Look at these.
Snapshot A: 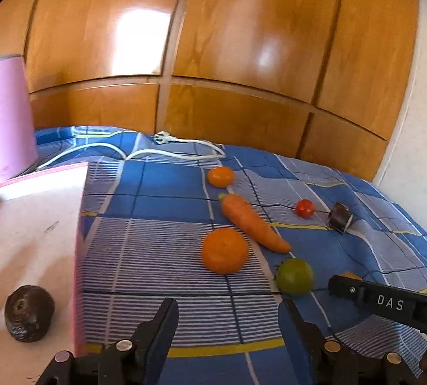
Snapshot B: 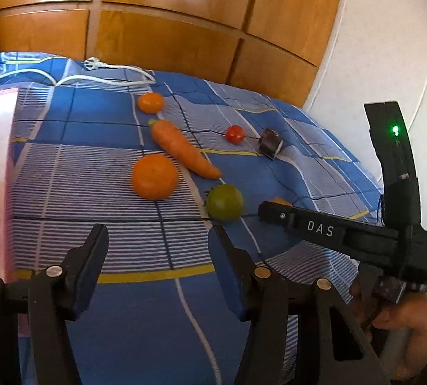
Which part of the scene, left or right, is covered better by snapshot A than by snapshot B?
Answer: Left
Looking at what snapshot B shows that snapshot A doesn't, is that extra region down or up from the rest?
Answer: Down
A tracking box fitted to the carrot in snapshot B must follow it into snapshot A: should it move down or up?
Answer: Down
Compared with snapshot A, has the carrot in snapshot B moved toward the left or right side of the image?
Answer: Left
